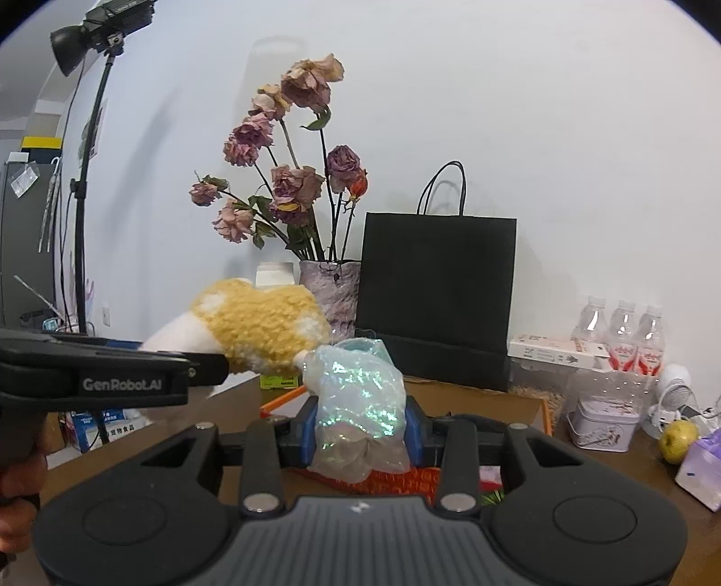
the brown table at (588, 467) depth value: 59 mm
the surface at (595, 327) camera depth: 473 mm
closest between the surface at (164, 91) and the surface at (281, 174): the surface at (281, 174)
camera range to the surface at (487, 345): 474 mm
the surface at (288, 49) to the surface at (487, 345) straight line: 866 mm
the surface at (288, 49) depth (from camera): 648 mm
